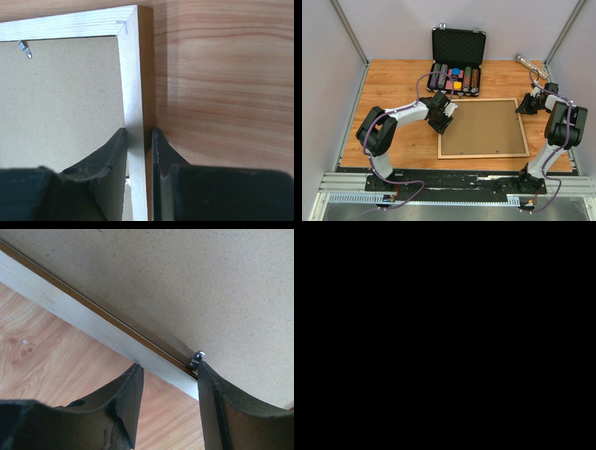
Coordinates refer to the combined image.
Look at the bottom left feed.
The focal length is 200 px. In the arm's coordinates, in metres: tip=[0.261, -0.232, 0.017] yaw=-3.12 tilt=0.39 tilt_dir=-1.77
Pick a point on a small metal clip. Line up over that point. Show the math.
Small metal clip: at (197, 357)
Going straight down, the gripper lands at: (170, 364)
Gap right in the picture ≈ 0.021 m
Gap up in the picture ≈ 0.002 m
Picture right, in the arm's axes = (cos(yaw), sin(yaw)) = (cos(-3.12), sin(-3.12)) = (-1.000, -0.022)
Picture up, in the arm's axes = (-sin(yaw), cos(yaw)) = (0.022, -1.000)
Move = gap right × picture right + gap up × picture up = 0.021 × (-1.000, -0.022) + 0.002 × (0.022, -1.000) = (-0.021, -0.002) m
New position = tip + move = (0.261, -0.232) + (-0.021, -0.002) = (0.240, -0.234) m
Length of the move = √((-0.021)² + (-0.002)²) = 0.021 m
Already lined up (within 0.02 m)? 0.021 ≥ 0.02, so no
